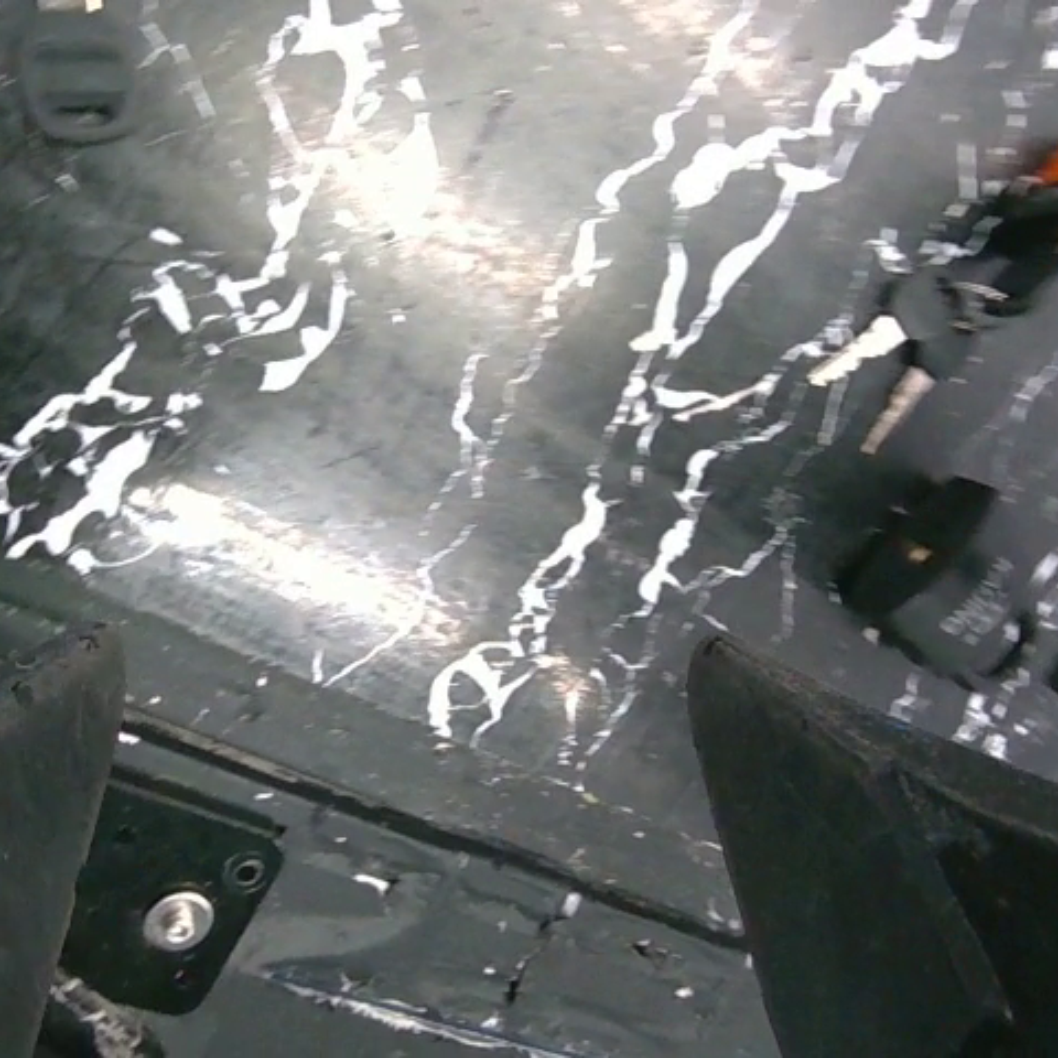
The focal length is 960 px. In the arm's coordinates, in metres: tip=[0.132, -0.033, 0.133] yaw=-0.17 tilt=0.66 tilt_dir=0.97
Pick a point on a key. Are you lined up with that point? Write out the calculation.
Key: pixel (1041, 219)
Going straight down, the gripper lands at: (268, 478)
Error right in the picture ≈ 0.237 m
Error up in the picture ≈ 0.071 m
Picture right, in the arm's axes = (cos(yaw), sin(yaw)) = (cos(-0.17), sin(-0.17)) = (0.986, -0.169)
Picture up, in the arm's axes = (-sin(yaw), cos(yaw)) = (0.169, 0.986)
Move = error right · picture right + error up · picture up = 0.237 · (0.986, -0.169) + 0.071 · (0.169, 0.986) = (0.246, 0.030) m
Target = tip + move = (0.132, -0.033) + (0.246, 0.030) = (0.378, -0.003) m
Length of the move = √(0.246² + 0.030²) = 0.248 m
Lined up (within 0.02 m)? 0.248 ≥ 0.02, so no
